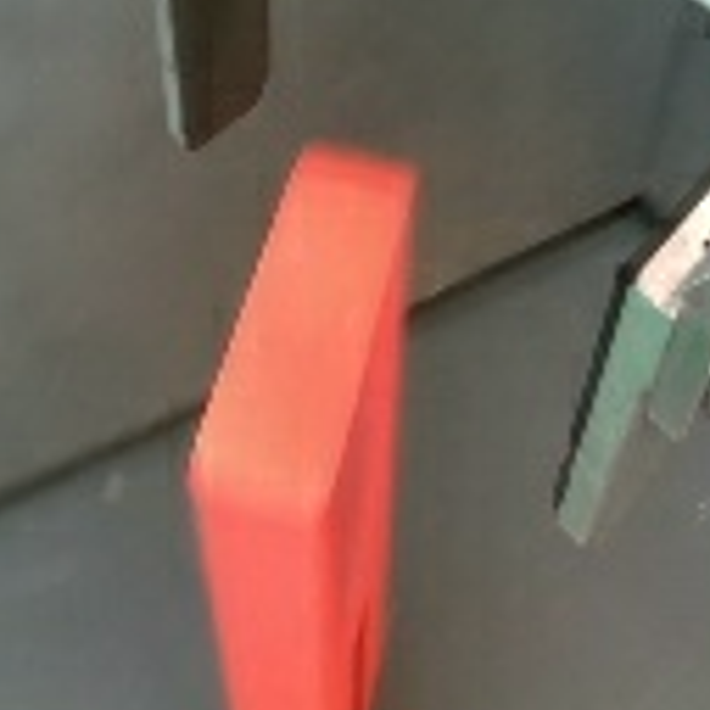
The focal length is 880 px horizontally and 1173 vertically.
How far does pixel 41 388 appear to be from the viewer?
12.43 inches

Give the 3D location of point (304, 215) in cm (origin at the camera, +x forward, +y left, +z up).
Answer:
(17.5, 1.0, 2.0)

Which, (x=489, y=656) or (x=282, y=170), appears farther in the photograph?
(x=282, y=170)

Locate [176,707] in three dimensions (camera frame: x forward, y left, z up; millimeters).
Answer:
(279, 59, -86)

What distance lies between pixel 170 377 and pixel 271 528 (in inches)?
7.69

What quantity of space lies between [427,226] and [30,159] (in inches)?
6.13

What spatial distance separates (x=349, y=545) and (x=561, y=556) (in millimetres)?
158

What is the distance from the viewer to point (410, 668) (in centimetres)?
28.7

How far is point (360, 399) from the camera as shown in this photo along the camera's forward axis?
0.157 m

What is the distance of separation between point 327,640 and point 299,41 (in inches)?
8.48

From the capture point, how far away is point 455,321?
1.205ft

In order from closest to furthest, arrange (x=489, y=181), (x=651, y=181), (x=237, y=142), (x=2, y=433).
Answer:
(x=2, y=433)
(x=237, y=142)
(x=489, y=181)
(x=651, y=181)

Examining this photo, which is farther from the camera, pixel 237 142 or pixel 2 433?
pixel 237 142

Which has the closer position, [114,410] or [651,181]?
[114,410]

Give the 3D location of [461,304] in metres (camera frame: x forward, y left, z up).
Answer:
(0.372, -0.044, 0.015)

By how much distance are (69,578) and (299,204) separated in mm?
174

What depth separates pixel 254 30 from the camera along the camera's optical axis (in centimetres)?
13.3

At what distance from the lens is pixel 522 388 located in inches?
13.75

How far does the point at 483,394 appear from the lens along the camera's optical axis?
0.348m

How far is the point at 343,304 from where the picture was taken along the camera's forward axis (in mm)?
163

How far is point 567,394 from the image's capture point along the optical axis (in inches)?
13.73

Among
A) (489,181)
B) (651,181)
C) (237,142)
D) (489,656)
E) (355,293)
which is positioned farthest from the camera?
(651,181)
